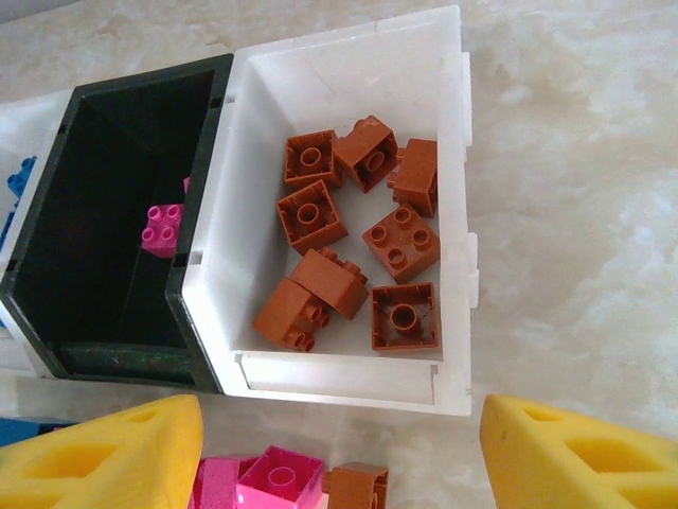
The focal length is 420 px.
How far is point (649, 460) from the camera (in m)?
0.06
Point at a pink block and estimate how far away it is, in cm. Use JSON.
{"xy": [283, 479], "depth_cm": 19.6}
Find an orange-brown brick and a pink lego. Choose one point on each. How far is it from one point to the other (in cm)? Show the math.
Orange-brown brick: pixel (335, 281), depth ≈ 21.2 cm
Pink lego: pixel (217, 476), depth ≈ 19.9 cm
Offset in the image plane ≈ 10.9 cm
Depth offset = 21.2 − 19.9 = 1.3 cm
Straight-line distance = √(offset in the image plane² + depth offset²) = √(10.9² + 1.3²) = 11.0 cm
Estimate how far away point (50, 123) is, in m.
0.29
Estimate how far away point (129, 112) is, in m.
0.27
